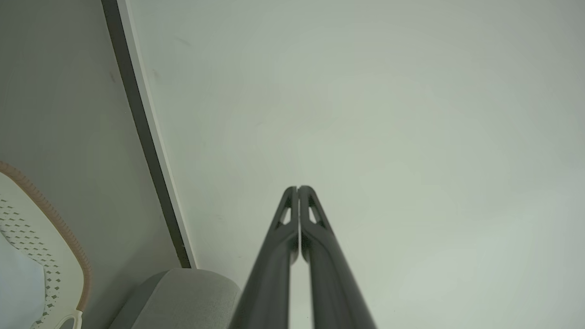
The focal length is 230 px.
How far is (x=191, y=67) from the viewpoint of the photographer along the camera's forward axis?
62.6cm

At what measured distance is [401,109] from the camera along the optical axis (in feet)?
2.124

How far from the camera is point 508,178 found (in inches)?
28.22

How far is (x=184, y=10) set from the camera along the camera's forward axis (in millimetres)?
568

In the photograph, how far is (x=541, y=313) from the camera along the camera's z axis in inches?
39.90

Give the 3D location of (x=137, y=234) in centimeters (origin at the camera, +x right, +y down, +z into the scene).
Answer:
(-48.6, 22.1, 71.4)

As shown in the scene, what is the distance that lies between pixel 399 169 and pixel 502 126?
306 millimetres

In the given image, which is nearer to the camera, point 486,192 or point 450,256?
point 486,192

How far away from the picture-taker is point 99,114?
57.7cm

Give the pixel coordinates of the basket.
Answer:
(35, 221)

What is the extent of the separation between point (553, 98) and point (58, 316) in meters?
1.205

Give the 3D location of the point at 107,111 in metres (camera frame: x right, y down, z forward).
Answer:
(-0.481, -0.137, 0.599)

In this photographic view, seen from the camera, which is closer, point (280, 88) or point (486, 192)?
point (280, 88)

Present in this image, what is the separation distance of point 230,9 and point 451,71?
1.879 ft

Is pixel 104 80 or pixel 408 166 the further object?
pixel 408 166

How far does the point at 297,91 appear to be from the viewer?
0.640m

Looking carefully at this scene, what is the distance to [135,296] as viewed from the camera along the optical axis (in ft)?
2.047

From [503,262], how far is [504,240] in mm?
126
